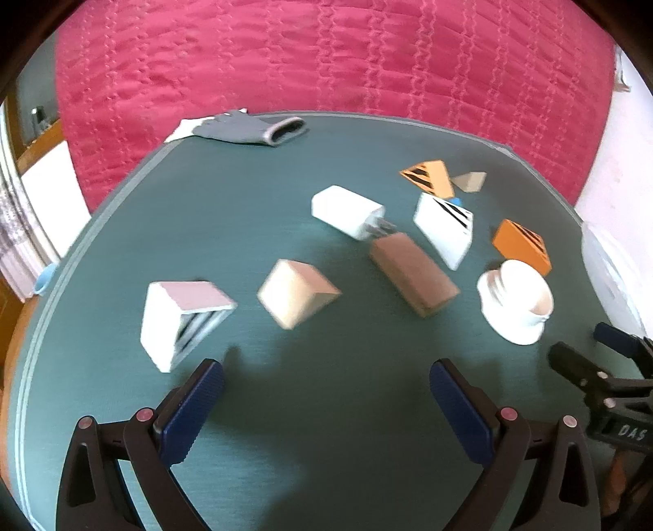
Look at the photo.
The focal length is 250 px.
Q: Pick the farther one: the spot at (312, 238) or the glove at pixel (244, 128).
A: The glove at pixel (244, 128)
